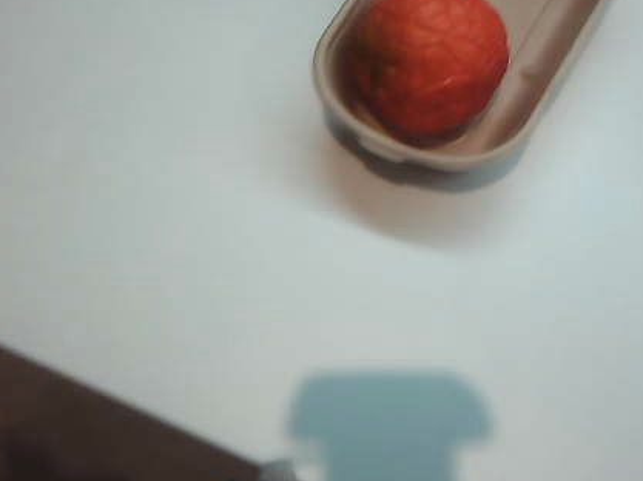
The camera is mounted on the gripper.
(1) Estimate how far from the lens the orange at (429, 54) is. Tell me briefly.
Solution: 0.31 m from the camera.
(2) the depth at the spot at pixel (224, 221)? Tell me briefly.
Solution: Approximately 0.36 m.
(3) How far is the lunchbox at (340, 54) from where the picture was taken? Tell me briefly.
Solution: Estimated at 0.34 m.
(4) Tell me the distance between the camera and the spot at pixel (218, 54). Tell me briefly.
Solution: The spot at pixel (218, 54) sits about 0.40 m away.
